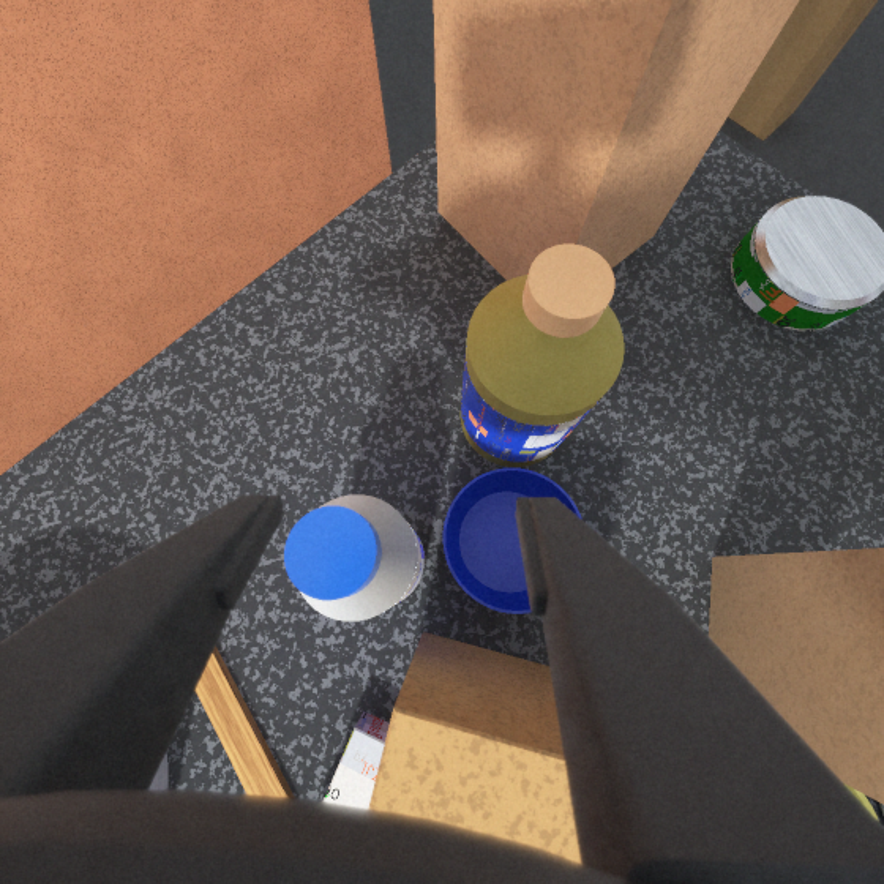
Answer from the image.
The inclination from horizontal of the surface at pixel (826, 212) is 0 deg.
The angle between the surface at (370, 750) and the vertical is 90 deg.
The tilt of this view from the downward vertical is 16 deg.
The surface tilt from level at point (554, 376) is 53 deg.
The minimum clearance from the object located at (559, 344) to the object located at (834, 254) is 0.144 m.
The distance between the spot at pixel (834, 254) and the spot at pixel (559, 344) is 0.245 m.
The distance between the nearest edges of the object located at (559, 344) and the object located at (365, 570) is 0.062 m.
